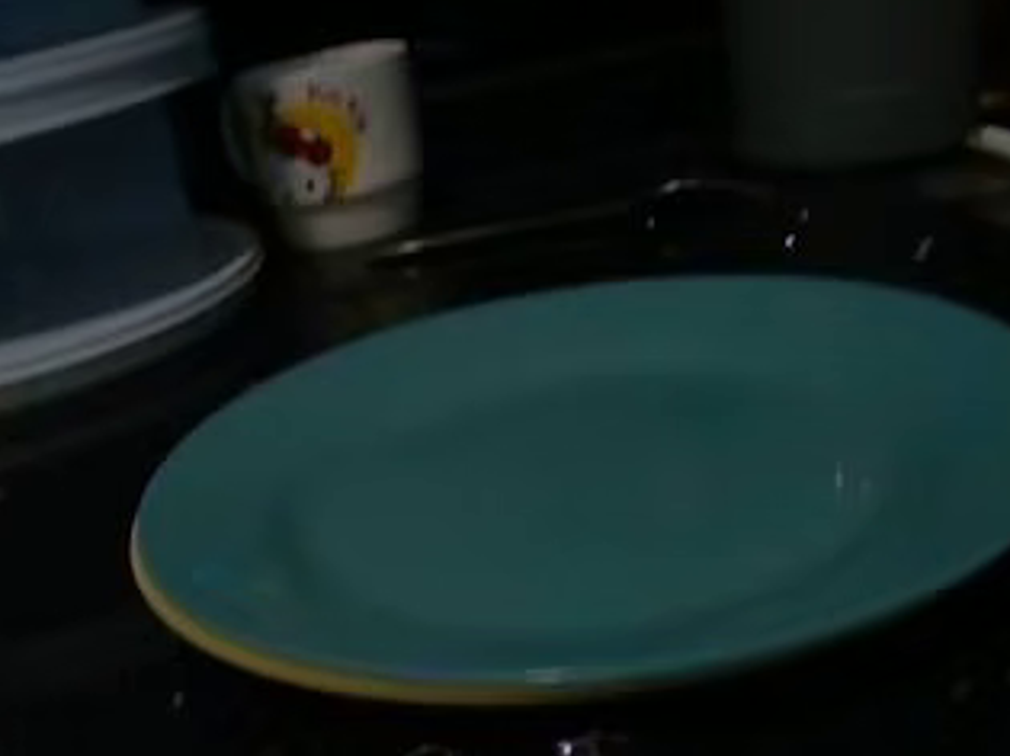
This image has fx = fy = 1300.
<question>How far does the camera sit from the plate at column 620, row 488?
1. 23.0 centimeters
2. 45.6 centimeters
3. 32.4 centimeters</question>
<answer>3</answer>
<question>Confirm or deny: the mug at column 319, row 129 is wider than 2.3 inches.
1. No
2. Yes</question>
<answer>2</answer>
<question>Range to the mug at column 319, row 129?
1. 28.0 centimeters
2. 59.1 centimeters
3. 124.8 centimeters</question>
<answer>2</answer>
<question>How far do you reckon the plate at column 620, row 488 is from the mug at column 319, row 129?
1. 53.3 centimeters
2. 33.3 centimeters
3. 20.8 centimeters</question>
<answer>2</answer>
